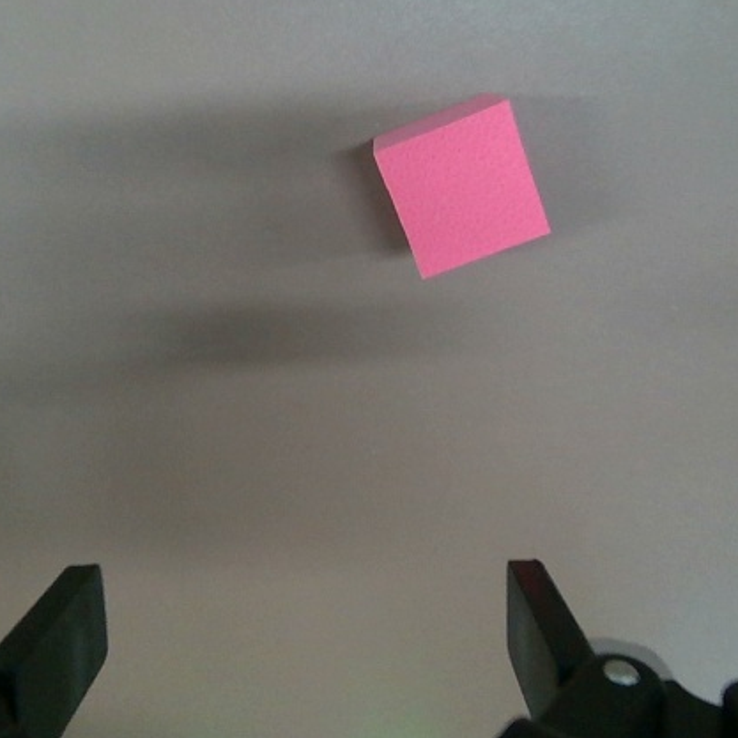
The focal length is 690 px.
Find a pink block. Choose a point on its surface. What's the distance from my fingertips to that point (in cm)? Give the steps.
Where the fingertips would meet: at (308, 570), depth ≈ 16.4 cm
Pink block: at (457, 172), depth ≈ 29.3 cm
Forward = object depth - fingertip depth = 29.3 - 16.4 = 12.9 cm
Right of the fingertips ≈ 5.5 cm
Down from the fingertips ≈ -12.3 cm
Distance = √(forward² + right² + down²) = √(12.9² + 5.5² + (-12.3)²) = 18.7 cm
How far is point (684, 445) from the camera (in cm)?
39.7
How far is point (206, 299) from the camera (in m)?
0.376
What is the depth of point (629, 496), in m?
0.412
